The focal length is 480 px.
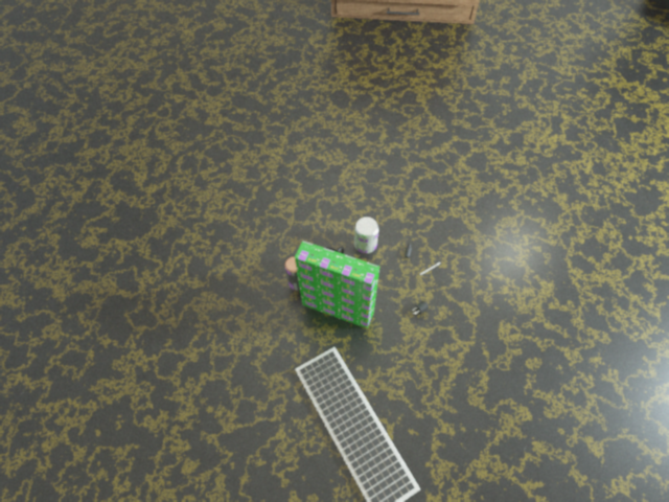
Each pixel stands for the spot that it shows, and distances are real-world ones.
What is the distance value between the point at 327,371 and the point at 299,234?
1.591 feet

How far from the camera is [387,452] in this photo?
125.5cm

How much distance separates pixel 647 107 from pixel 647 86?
0.414 ft

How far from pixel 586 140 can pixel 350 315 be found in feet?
3.82

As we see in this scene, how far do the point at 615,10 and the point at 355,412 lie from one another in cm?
218.2

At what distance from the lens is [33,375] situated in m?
1.39

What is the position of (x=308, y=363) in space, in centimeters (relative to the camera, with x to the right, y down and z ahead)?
(-7.4, 32.4, 138.3)

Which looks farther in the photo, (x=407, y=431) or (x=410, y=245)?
(x=410, y=245)

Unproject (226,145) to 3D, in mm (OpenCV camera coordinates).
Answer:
(-414, -402, 1836)

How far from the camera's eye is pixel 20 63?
210.6 centimetres

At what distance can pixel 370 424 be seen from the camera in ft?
4.25

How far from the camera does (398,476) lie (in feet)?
4.02

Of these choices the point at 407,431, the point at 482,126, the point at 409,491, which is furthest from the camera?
the point at 482,126

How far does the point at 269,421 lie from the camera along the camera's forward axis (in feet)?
4.32

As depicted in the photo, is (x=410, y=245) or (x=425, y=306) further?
(x=410, y=245)

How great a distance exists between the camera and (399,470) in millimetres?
1233

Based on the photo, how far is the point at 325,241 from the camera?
1610 millimetres

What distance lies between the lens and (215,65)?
6.808 ft

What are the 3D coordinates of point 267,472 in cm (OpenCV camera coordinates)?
(-17.6, 57.7, 125.2)

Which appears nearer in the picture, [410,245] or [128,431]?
[128,431]

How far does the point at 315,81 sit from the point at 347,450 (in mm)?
1451

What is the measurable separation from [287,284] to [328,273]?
325 millimetres

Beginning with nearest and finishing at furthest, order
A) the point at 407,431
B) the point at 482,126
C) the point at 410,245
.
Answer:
the point at 407,431 → the point at 410,245 → the point at 482,126
